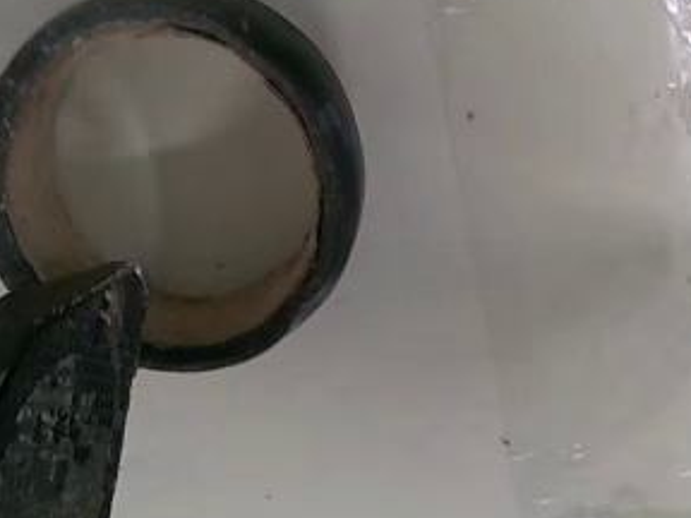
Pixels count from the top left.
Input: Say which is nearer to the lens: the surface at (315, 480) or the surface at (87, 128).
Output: surface at (87, 128)
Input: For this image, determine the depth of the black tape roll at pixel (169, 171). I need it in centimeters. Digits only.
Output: 11.1
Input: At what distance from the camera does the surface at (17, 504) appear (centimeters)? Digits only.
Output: 7.1
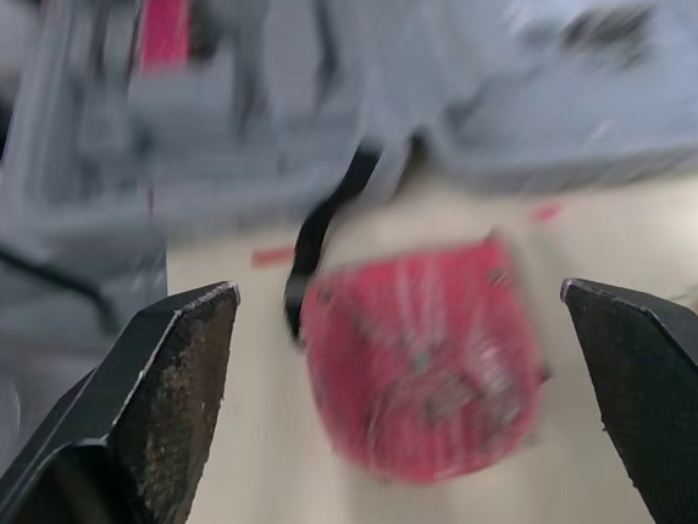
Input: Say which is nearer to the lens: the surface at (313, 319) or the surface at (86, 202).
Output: surface at (313, 319)
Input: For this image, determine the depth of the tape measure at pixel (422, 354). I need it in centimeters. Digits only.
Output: 11.4
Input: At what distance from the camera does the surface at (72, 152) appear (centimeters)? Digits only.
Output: 16.2
